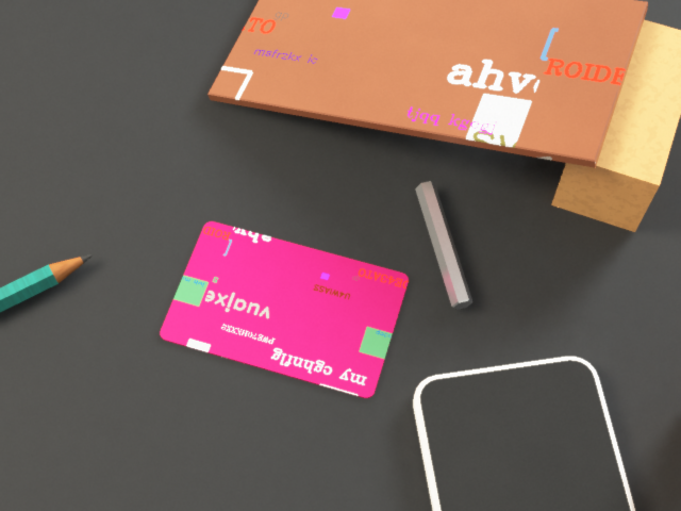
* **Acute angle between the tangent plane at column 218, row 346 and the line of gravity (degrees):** 90°
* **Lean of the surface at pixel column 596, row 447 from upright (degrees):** 90°
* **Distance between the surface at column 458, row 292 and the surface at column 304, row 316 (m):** 0.060 m
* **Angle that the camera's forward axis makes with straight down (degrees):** 27°
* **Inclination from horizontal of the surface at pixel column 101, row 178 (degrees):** 0°
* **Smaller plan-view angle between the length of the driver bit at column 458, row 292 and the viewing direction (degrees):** 12°
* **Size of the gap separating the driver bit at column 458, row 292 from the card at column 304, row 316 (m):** 0.013 m
